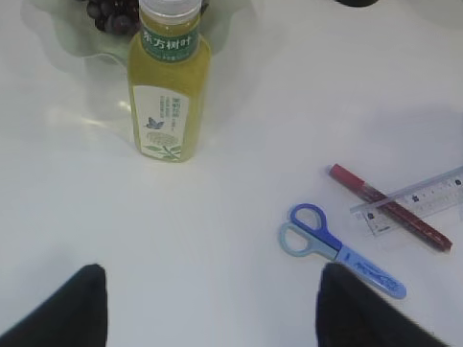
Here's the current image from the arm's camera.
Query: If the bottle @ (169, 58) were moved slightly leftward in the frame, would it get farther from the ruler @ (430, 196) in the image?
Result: yes
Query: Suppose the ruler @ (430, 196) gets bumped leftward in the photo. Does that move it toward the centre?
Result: yes
